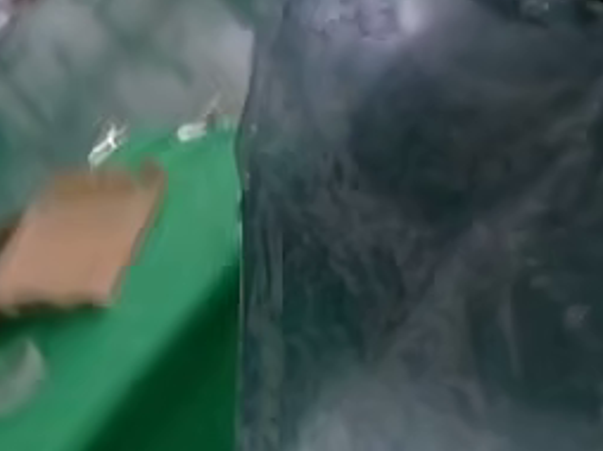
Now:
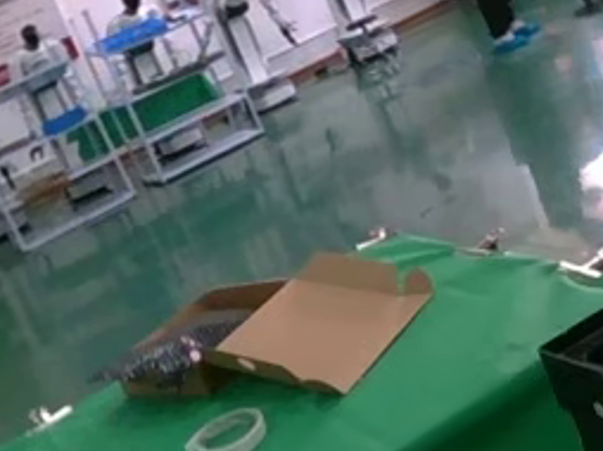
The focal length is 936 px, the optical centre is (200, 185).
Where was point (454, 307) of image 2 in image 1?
[187, 185]
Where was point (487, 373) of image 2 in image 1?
[227, 238]
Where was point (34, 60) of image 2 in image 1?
out of view
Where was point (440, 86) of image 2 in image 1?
out of view
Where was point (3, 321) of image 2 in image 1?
out of view
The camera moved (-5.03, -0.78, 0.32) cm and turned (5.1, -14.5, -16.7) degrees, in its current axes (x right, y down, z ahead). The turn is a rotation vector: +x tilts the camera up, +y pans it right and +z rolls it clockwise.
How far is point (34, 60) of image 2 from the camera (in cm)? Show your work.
In image 1: out of view, so can't triangulate
Estimated depth ≈ 696.2 cm
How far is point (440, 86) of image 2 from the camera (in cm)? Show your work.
In image 1: out of view, so can't triangulate
Estimated depth ≈ 606.5 cm
